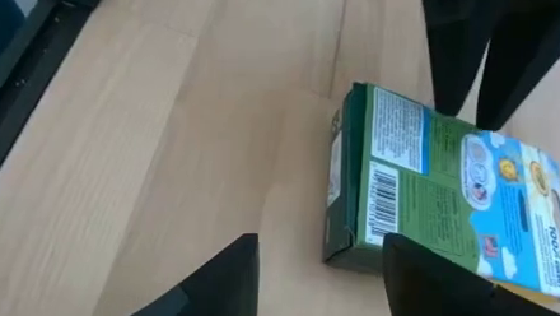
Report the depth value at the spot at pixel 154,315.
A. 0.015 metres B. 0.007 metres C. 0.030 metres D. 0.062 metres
D
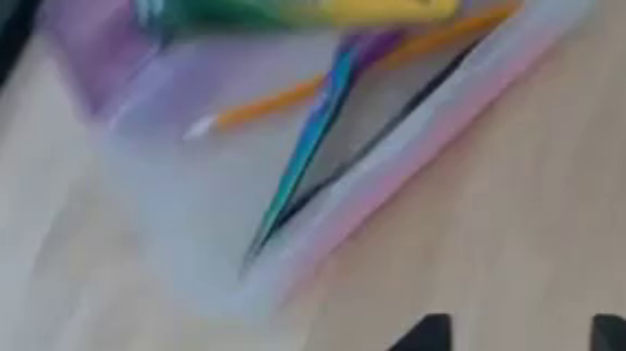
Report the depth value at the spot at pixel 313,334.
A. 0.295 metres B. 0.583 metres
A
